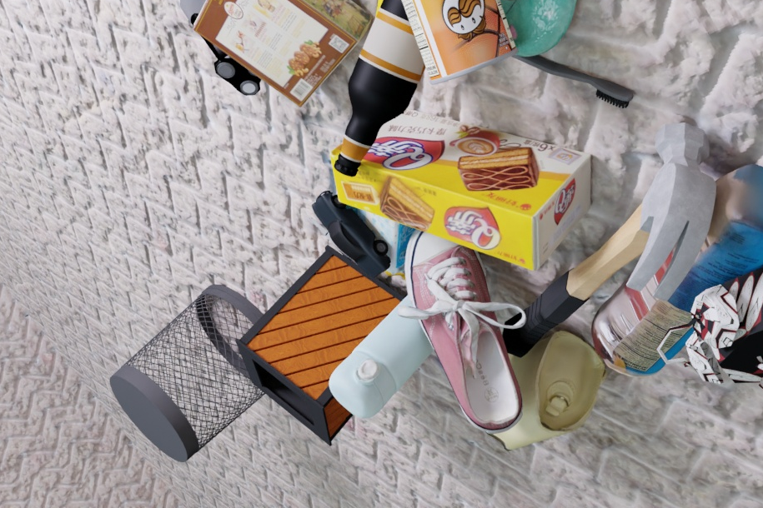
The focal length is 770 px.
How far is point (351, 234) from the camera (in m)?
0.834
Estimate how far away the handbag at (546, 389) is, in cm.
83.9
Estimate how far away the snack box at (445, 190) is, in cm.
73.1
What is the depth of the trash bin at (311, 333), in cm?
99.3
